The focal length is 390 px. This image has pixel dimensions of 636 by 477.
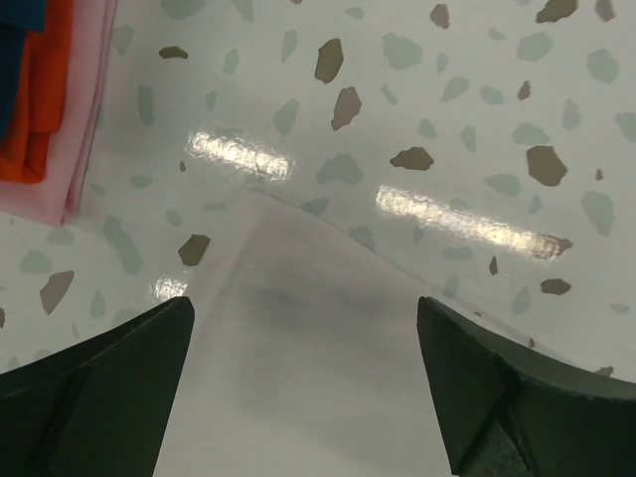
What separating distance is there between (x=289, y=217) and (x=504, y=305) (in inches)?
4.47

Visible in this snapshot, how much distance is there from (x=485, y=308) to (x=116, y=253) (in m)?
0.188

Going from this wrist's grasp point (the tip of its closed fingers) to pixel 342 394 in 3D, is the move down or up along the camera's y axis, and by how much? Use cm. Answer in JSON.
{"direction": "down", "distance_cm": 5.4}

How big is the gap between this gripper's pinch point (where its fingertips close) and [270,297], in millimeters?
51

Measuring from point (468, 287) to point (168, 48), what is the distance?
0.609ft

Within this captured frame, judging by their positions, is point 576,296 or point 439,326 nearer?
point 439,326

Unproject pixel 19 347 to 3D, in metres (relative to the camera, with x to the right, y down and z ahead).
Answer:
(-0.166, 0.057, 0.208)

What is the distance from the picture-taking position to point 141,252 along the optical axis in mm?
197

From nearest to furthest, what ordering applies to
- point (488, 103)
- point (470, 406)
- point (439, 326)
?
point (470, 406), point (439, 326), point (488, 103)

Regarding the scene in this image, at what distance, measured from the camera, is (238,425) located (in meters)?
0.205

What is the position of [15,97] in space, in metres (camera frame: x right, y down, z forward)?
(-0.122, -0.057, 0.152)

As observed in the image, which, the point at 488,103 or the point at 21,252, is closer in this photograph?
the point at 488,103

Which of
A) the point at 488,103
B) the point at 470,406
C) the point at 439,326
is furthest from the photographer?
the point at 488,103

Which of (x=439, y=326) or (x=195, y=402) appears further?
(x=195, y=402)

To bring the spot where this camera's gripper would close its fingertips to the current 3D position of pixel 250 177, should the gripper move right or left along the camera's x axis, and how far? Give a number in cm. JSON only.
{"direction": "left", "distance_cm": 2.8}

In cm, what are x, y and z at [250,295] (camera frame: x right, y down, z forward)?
(-3.7, 2.7, 19.6)

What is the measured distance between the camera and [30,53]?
15.4cm

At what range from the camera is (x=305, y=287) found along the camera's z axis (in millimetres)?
194

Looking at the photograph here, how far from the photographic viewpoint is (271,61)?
18.2 centimetres

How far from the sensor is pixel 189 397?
0.205m

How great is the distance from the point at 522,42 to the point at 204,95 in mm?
150

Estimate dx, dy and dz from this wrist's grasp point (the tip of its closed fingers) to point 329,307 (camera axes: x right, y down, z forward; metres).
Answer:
(0.011, 0.009, 0.046)

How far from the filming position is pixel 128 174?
19.3 centimetres

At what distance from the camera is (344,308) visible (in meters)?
0.194

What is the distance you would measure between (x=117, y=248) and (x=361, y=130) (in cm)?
13.7

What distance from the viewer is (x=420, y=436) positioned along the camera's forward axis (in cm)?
19.9

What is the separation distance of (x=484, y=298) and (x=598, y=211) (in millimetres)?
67
